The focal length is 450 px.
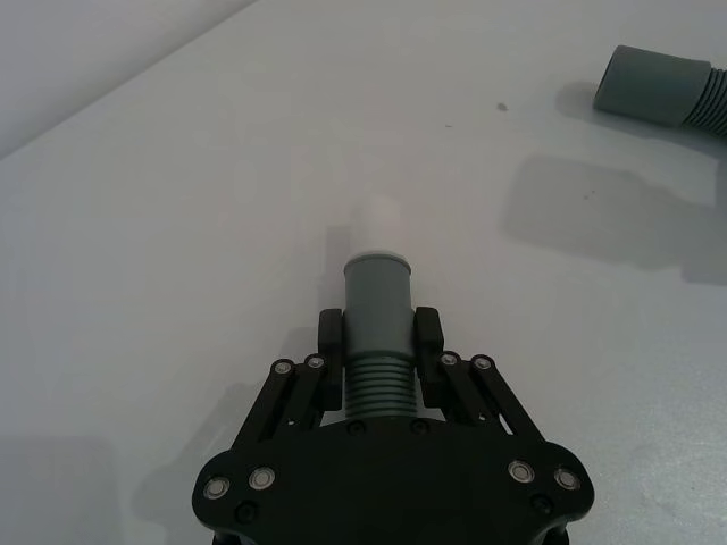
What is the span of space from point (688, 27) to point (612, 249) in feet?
0.619

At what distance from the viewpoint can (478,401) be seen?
127 millimetres

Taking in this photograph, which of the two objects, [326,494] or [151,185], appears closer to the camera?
[326,494]

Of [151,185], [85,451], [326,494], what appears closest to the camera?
[326,494]

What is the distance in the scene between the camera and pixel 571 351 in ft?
0.537

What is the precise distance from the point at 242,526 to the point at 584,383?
125 mm

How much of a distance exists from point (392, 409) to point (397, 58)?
0.648ft

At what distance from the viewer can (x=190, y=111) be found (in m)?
0.249

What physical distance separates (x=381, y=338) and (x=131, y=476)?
0.102m

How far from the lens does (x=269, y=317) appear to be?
0.184 metres

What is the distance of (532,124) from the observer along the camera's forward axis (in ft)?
0.727

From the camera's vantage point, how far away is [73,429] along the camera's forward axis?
0.165m

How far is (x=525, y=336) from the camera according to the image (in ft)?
0.542

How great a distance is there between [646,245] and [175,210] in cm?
21.3

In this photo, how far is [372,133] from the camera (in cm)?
22.2

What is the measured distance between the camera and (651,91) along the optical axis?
0.677 feet

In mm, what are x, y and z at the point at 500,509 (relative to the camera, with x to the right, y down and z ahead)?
(27, 46, 87)

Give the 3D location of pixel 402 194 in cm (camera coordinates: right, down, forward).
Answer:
(1.8, -3.6, 20.0)

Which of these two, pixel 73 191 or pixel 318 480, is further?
pixel 73 191

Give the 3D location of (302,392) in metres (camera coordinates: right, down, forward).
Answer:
(-0.018, 0.035, 0.132)

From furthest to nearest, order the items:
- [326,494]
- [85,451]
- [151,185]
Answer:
[151,185], [85,451], [326,494]

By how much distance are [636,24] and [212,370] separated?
310 mm
